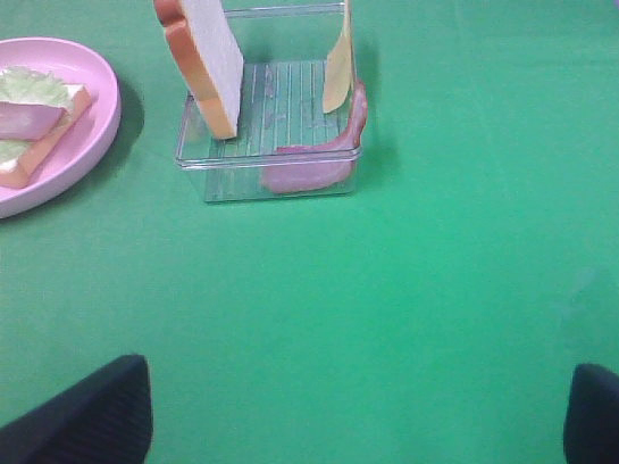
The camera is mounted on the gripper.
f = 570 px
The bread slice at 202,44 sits 371 mm from the gripper's fingertips.
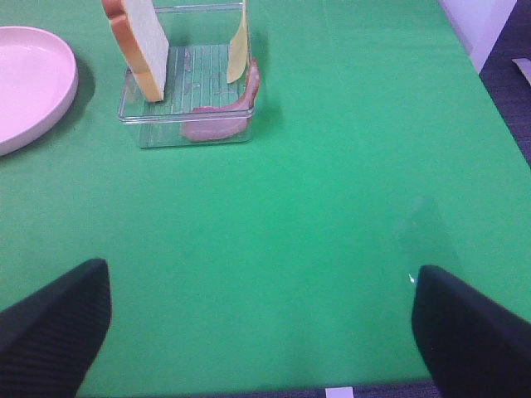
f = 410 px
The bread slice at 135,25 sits 371 mm from the gripper's fingertips.
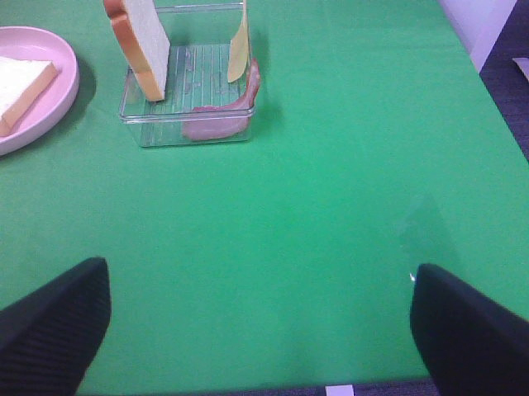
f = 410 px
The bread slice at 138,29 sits 371 mm from the gripper's fingertips.
